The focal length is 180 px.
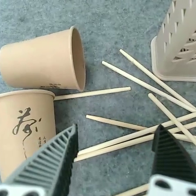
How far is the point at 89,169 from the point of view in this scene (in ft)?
0.676

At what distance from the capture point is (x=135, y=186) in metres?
0.200

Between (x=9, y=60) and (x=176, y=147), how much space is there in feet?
0.575

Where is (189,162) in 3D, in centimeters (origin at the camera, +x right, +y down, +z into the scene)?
(4.4, 3.1, 8.9)

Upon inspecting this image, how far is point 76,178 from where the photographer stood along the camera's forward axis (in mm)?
204

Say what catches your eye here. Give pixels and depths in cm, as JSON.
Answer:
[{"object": "printed cup", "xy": [20, 127], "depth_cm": 16.0}]

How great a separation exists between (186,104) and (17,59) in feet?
0.633

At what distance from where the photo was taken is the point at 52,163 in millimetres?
90

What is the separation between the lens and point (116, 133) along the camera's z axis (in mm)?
214

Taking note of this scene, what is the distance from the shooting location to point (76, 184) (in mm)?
202

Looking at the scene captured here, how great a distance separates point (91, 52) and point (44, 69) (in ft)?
0.266

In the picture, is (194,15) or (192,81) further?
(192,81)

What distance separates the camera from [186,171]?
84 mm

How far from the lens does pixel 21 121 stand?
0.526ft

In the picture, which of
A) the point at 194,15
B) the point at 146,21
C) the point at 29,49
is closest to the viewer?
the point at 194,15

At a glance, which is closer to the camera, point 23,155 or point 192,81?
point 23,155

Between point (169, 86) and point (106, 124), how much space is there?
9.1 cm

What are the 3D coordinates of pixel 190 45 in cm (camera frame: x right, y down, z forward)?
(8.1, -4.7, 16.4)
